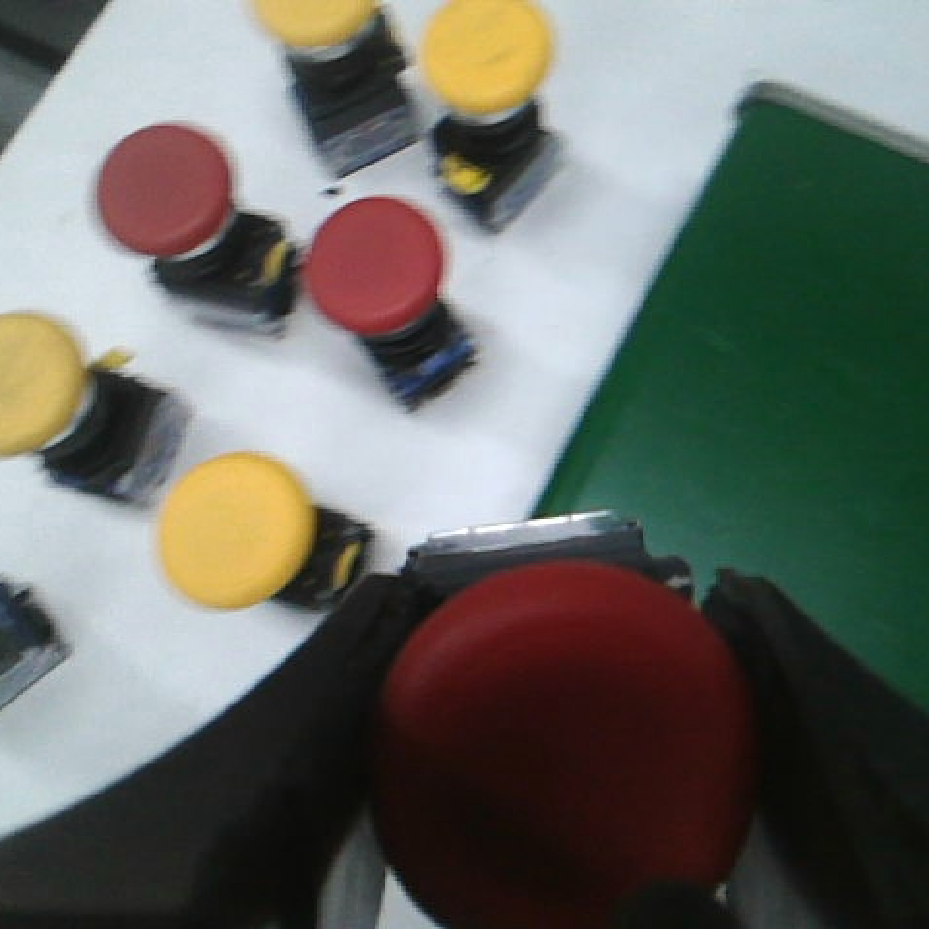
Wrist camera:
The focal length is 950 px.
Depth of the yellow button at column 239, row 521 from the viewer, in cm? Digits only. 23.2
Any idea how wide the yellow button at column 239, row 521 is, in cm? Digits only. 3.8
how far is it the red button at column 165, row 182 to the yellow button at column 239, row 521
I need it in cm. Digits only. 9.5
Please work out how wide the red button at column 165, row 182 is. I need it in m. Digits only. 0.035
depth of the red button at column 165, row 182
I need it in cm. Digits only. 25.6
